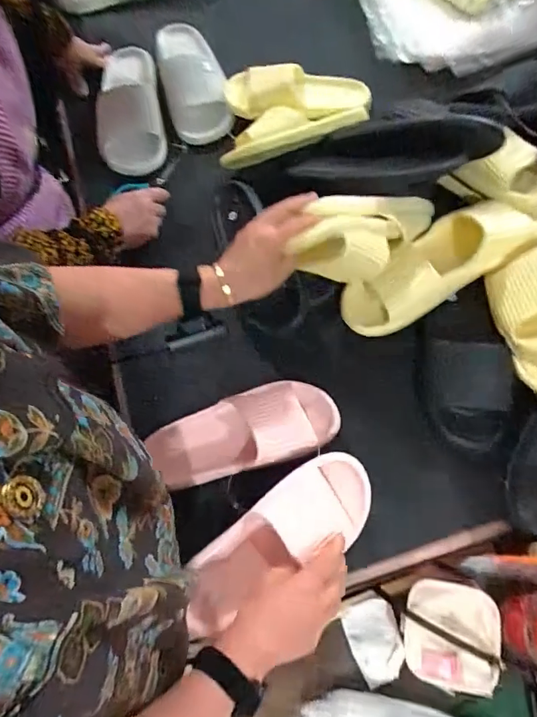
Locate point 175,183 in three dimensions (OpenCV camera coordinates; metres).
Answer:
(-0.152, -0.284, 0.767)

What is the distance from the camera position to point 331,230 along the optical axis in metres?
0.511

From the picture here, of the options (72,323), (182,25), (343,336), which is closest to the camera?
(72,323)

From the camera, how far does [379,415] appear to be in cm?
64.0

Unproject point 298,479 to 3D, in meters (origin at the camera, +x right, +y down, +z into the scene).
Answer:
(0.035, 0.139, 0.545)

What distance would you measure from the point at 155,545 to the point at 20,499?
22.3cm

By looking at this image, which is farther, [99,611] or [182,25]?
[182,25]

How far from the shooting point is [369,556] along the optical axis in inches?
22.87

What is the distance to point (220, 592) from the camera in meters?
0.511

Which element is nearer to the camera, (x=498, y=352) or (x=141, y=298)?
(x=141, y=298)

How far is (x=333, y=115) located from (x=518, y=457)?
0.551m

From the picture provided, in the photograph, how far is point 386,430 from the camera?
25.02 inches

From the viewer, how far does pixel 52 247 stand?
593 mm

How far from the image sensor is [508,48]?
862mm

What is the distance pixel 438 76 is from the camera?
885 mm

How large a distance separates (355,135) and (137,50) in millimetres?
451

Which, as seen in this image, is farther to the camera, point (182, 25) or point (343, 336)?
point (182, 25)

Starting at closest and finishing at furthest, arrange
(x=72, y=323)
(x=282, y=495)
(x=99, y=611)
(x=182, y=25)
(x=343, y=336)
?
(x=99, y=611) < (x=72, y=323) < (x=282, y=495) < (x=343, y=336) < (x=182, y=25)

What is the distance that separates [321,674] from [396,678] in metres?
0.098

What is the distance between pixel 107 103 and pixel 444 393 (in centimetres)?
72.2

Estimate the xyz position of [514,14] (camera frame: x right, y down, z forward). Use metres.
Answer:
(0.453, -0.633, 0.869)

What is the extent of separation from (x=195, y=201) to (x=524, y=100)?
0.510m

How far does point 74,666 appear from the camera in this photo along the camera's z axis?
257 mm
